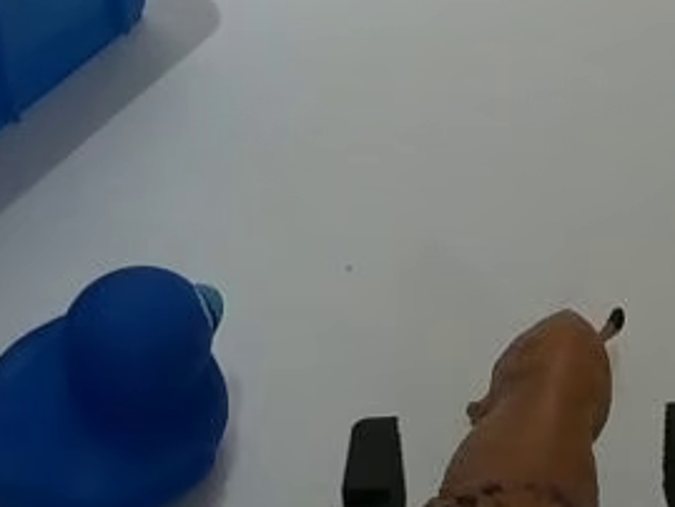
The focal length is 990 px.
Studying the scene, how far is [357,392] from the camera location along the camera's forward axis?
0.764 ft

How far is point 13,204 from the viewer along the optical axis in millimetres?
258

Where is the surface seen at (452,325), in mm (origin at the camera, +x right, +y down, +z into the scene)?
(29, 18, 248)

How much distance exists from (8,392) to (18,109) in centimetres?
9.8

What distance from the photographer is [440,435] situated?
0.23m

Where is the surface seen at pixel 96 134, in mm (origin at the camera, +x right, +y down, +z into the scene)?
(-63, -32, 276)

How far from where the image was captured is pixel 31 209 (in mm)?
258

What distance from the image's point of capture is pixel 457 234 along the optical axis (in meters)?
0.27

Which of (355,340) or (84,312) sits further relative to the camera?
(355,340)

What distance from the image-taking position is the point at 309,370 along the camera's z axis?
0.774 ft

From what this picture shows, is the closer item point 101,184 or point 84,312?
point 84,312

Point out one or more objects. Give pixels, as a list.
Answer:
- brown lion doll (525, 463)

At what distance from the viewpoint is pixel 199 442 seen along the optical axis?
20.3 centimetres

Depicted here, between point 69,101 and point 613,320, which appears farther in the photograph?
point 69,101

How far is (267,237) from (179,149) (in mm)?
38

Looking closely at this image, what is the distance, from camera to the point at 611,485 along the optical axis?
0.22 metres

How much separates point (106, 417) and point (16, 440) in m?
0.02

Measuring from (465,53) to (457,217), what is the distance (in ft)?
0.24
